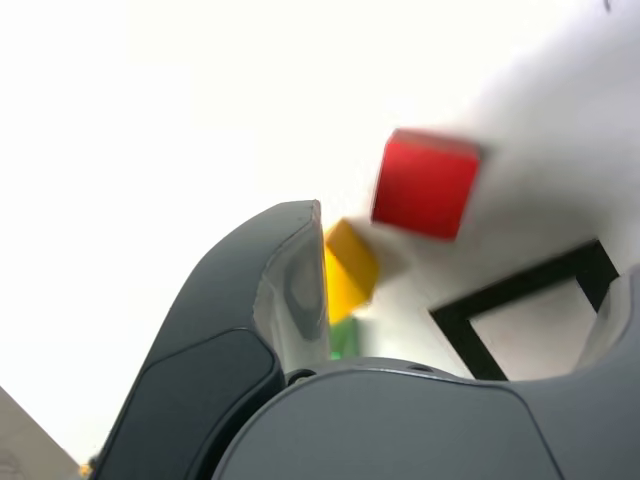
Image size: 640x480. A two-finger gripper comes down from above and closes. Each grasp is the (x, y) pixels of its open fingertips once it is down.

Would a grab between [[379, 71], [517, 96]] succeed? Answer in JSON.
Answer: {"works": false, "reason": "misses"}

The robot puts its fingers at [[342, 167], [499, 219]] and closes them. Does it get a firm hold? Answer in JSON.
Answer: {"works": true}

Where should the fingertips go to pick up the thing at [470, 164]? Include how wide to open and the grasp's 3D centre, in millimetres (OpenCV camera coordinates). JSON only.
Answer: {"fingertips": [[363, 163], [487, 187]], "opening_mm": 62, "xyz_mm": [54, -33, 197]}

